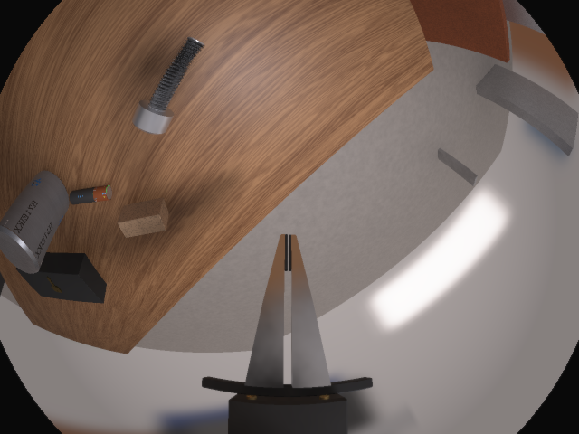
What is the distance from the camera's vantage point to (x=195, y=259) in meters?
0.31

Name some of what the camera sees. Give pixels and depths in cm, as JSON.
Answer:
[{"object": "box", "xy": [144, 218], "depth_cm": 18.1}, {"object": "bolt", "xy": [156, 110], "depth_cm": 12.4}, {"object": "battery", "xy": [90, 194], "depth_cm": 14.5}]

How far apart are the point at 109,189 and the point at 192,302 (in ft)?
7.27

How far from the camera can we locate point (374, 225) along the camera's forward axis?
6.973 ft

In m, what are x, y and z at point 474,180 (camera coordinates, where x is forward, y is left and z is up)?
(1.296, -1.831, 0.363)

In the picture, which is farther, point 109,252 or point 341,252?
point 341,252

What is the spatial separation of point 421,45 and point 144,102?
1.200 ft

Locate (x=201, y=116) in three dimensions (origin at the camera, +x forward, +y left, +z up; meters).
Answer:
(0.168, 0.090, 0.103)

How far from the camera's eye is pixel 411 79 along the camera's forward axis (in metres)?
0.20

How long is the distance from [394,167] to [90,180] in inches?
75.10

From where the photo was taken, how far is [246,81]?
6.32 inches

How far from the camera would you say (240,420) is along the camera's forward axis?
0.166 feet

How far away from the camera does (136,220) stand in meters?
0.18

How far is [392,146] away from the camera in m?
1.38

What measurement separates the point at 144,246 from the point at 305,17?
0.37 meters

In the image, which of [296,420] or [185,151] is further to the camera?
[185,151]

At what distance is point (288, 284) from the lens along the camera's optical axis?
233.3 cm
